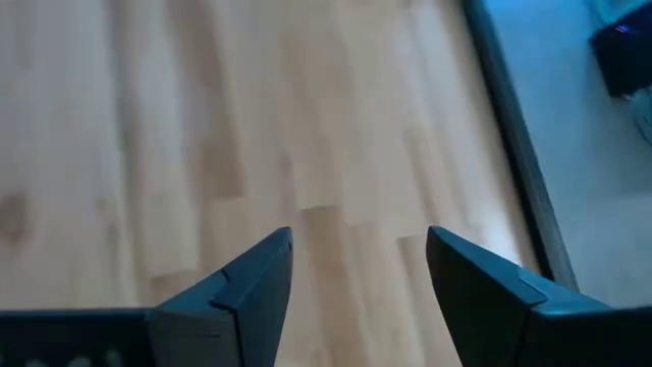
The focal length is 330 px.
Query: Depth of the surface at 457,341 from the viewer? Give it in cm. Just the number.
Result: 8.6
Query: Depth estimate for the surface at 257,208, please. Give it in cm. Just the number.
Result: 27.5
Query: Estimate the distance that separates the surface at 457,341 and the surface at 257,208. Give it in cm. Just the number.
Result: 21.2
